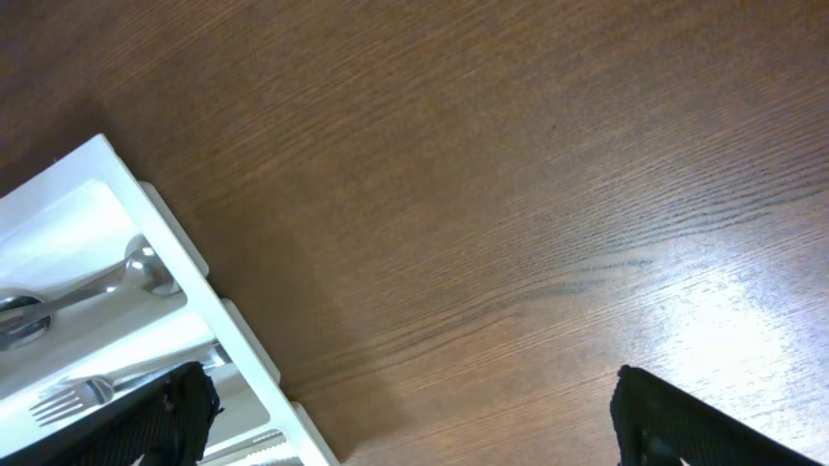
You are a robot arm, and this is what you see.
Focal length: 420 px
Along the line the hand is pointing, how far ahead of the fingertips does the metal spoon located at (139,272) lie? Close to 20.7 cm.
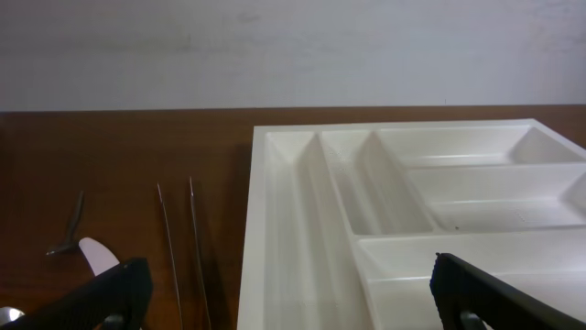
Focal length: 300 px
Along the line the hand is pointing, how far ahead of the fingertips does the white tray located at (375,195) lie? Close to 24.7 cm.
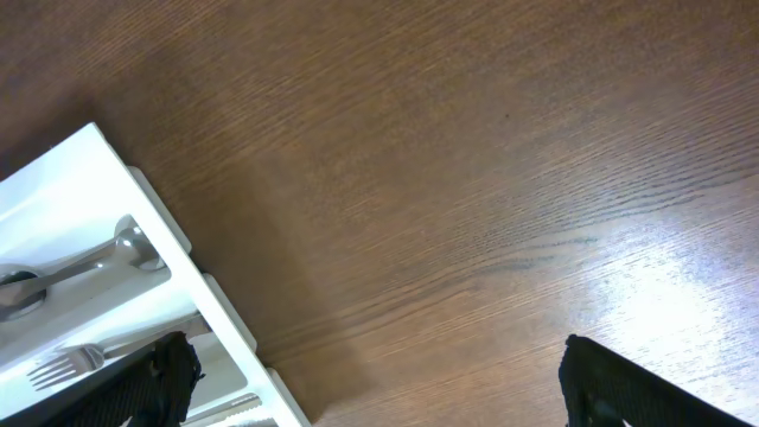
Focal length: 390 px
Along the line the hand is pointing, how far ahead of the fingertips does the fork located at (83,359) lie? Close to 18.5 cm.
